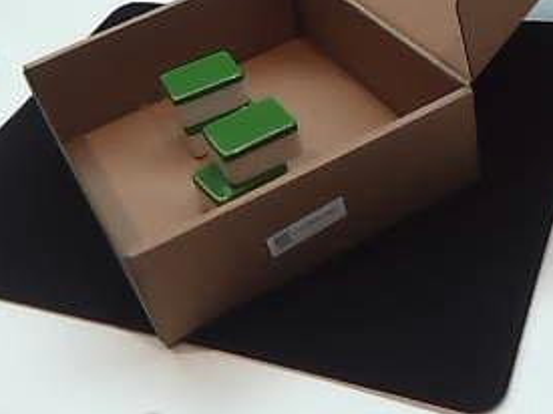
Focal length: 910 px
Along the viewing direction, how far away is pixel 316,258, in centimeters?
45.6 cm
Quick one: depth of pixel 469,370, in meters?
0.400 m
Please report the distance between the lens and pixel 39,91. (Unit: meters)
0.546 m
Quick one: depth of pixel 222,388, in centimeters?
42.2 cm
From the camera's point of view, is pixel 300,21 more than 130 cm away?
no
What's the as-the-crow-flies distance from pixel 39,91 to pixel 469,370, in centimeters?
30.2 cm
